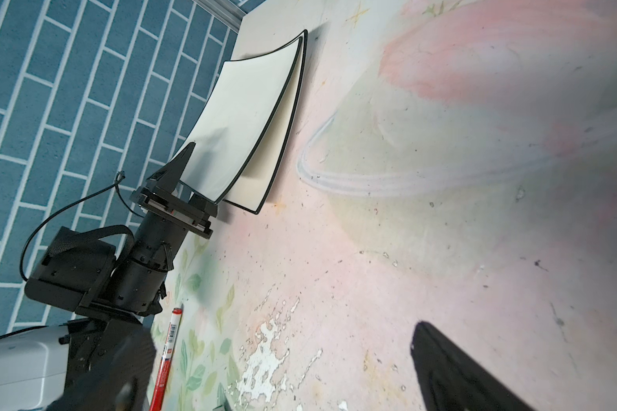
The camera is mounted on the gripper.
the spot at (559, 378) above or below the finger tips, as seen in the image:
below
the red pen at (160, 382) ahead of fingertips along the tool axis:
187 mm
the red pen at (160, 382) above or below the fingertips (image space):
below
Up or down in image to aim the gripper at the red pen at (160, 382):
down
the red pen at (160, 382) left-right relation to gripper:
left
